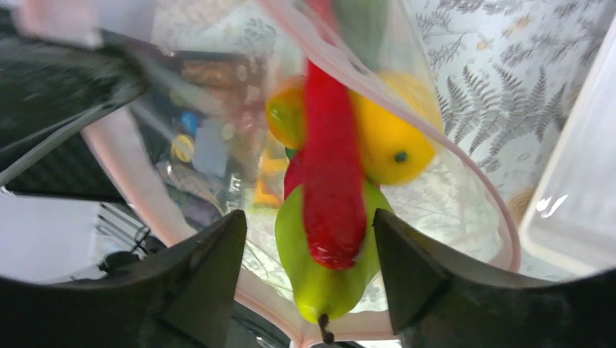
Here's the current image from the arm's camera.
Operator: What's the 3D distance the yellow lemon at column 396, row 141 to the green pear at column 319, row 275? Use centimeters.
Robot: 7.5
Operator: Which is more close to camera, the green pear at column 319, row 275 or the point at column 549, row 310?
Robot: point at column 549, row 310
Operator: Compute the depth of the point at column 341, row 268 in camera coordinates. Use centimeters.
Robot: 13.2
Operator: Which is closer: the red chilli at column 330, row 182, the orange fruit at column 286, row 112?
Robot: red chilli
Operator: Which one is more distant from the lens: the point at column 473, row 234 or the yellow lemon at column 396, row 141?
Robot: point at column 473, row 234
